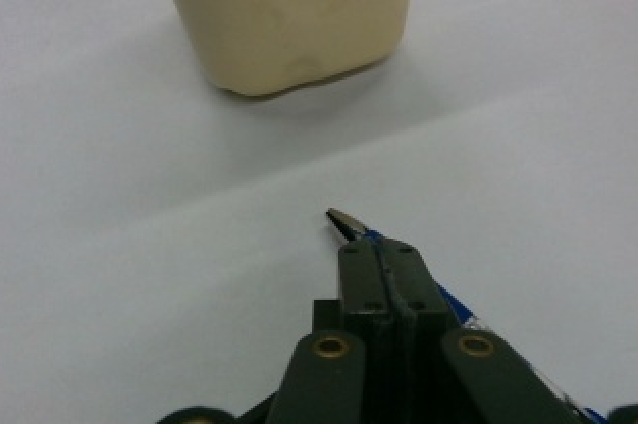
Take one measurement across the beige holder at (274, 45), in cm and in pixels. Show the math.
Actual span ≈ 7.4 cm
Edge pixels: (194, 47), (394, 47)
Apparent span = 394 - 194 = 200 px
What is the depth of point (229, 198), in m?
0.153
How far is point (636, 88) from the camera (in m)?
0.174
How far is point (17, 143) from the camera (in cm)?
16.7
